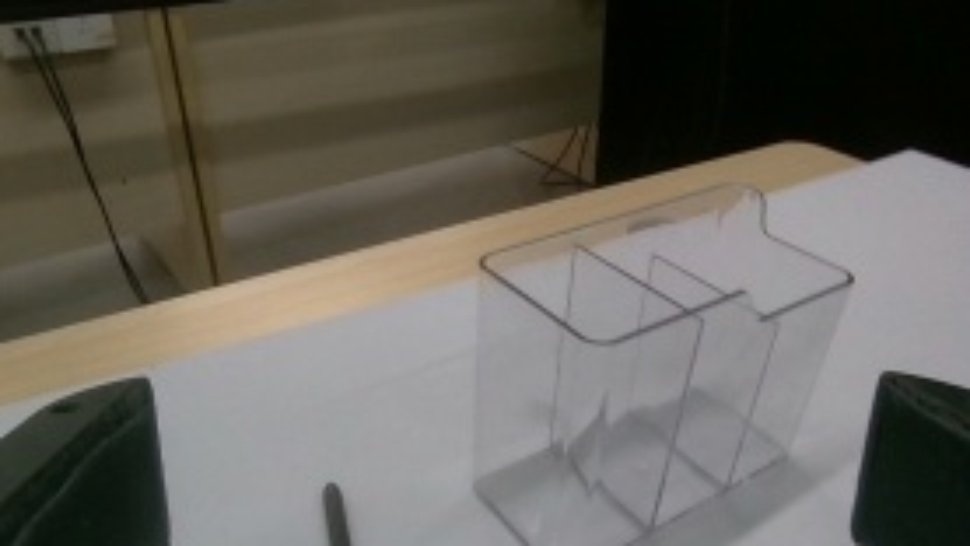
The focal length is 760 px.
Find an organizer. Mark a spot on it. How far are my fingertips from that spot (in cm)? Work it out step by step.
Where the fingertips would meet: at (500, 407), depth ≈ 11.4 cm
Organizer: at (667, 421), depth ≈ 24.5 cm
Forward = object depth − fingertip depth = 24.5 − 11.4 = 13.1 cm
Right of the fingertips ≈ 6.5 cm
Down from the fingertips ≈ 1.4 cm
Total distance = √(forward² + right² + down²) = √(13.1² + 6.5² + 1.4²) = 14.7 cm
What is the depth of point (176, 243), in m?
1.563
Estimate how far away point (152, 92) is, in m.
1.325
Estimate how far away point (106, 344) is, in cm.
42.7
